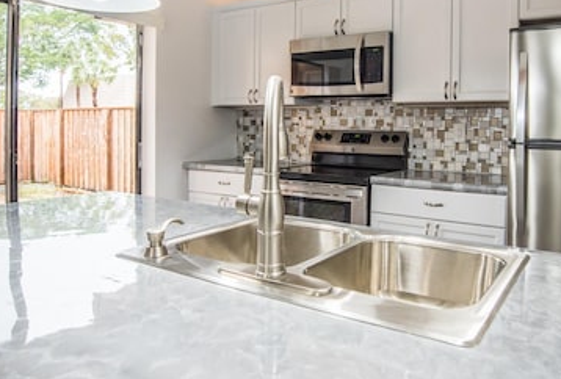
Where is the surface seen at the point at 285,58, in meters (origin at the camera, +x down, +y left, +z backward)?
(-0.98, -0.05, -3.61)

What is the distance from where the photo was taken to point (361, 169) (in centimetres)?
346

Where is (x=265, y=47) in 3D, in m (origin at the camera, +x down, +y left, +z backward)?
(-1.09, 0.10, -3.73)

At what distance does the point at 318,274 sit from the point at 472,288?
0.41 metres

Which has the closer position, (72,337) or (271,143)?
(72,337)

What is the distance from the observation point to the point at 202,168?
3848mm

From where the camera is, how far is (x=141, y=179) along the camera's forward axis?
12.5ft

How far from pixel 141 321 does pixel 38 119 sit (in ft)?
8.81

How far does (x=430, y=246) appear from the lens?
1297 millimetres

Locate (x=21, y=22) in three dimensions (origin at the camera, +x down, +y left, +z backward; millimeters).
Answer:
(-967, 1476, -2950)

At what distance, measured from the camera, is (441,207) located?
2669 mm

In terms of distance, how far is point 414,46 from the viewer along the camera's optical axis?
2.98 meters

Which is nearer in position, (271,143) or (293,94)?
(271,143)

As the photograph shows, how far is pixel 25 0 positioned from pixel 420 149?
2.59 meters

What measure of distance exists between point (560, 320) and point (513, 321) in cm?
8

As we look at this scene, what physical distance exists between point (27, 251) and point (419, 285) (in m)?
1.00

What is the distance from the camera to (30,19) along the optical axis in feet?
9.86

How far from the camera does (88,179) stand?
372 centimetres

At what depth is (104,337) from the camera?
0.76m

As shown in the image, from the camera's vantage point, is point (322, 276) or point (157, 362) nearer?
point (157, 362)

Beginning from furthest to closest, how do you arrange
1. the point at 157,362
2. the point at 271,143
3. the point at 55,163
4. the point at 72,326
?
the point at 55,163 > the point at 271,143 > the point at 72,326 > the point at 157,362

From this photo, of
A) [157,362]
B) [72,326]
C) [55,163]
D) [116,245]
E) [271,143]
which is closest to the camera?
[157,362]

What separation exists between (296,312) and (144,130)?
3206 millimetres
